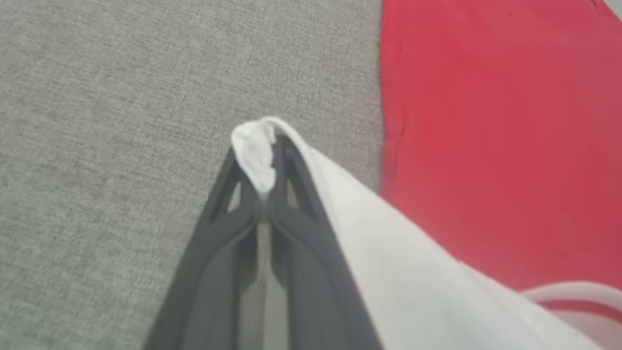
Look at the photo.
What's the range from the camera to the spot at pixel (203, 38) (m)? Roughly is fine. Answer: 0.18m
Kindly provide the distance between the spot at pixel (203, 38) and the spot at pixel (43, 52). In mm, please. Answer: 62mm
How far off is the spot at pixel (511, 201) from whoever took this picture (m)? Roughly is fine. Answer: 0.19m
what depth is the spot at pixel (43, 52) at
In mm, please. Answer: 153mm
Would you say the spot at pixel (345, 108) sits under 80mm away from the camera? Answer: no
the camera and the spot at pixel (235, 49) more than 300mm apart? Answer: no
